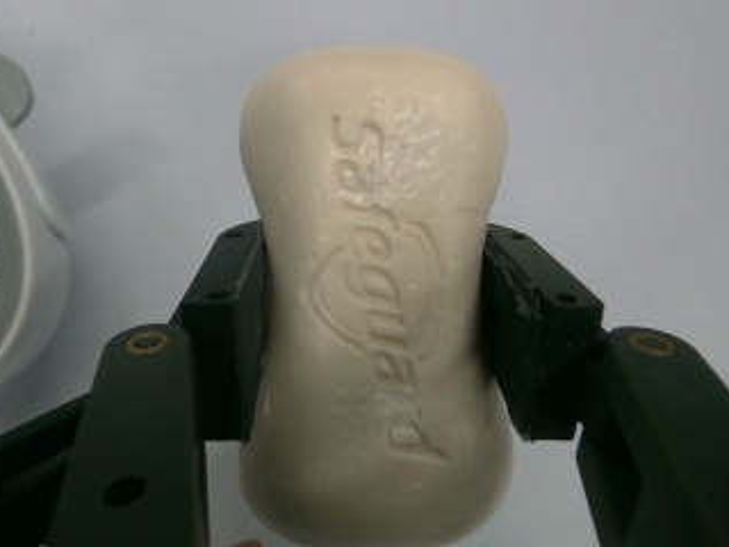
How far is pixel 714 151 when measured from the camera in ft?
0.71

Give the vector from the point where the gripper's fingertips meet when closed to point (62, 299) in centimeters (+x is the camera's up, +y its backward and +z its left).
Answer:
(-1.1, -0.7, 7.2)

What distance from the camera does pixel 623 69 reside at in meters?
0.21

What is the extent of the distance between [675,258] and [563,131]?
0.07m

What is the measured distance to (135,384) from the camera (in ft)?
0.19

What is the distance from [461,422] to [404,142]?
0.143 feet

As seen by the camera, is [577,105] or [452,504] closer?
[452,504]

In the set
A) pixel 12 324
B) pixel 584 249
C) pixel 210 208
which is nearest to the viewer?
pixel 12 324

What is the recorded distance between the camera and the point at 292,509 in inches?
3.02

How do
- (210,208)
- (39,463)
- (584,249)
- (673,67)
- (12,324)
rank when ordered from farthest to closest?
(673,67), (584,249), (210,208), (12,324), (39,463)

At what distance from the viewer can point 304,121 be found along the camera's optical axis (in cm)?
7.6

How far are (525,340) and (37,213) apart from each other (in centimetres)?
10.3

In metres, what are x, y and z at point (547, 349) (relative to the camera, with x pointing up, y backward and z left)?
(-0.011, -0.071, -0.026)

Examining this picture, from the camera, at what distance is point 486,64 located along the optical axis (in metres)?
0.20

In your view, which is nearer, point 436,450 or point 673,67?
point 436,450

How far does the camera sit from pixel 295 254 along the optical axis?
3.08 inches

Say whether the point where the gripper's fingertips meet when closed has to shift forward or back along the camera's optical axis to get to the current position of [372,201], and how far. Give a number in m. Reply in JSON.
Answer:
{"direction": "back", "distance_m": 0.032}

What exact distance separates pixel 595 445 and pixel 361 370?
3.5 centimetres

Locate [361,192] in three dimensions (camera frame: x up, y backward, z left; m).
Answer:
(0.012, -0.075, 0.001)

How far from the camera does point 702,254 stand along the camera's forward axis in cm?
20.7

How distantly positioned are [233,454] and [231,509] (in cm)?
1.6

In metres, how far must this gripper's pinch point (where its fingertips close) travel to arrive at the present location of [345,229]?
0.03

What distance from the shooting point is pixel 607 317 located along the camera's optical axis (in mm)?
192

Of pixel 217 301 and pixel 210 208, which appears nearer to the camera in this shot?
pixel 217 301

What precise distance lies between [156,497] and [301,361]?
3.4 cm

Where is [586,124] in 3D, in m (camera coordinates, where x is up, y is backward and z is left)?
(0.061, -0.205, -0.090)

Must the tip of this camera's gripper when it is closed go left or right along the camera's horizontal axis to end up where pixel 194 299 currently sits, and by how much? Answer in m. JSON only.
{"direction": "left", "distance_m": 0.023}
